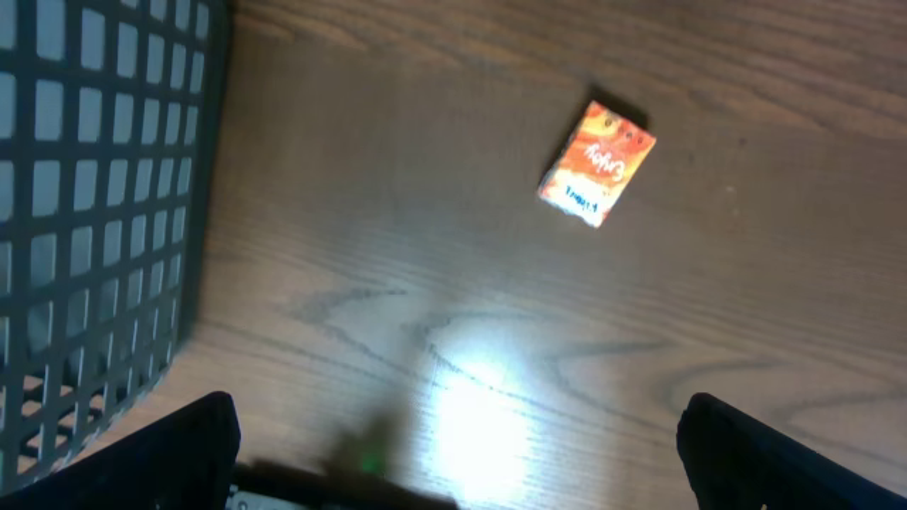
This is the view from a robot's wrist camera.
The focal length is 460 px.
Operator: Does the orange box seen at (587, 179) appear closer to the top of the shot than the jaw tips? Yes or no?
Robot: Yes.
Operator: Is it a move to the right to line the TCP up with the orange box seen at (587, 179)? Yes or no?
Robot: Yes.
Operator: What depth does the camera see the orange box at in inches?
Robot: I'd say 13 in.
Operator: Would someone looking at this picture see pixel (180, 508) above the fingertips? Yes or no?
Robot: No.
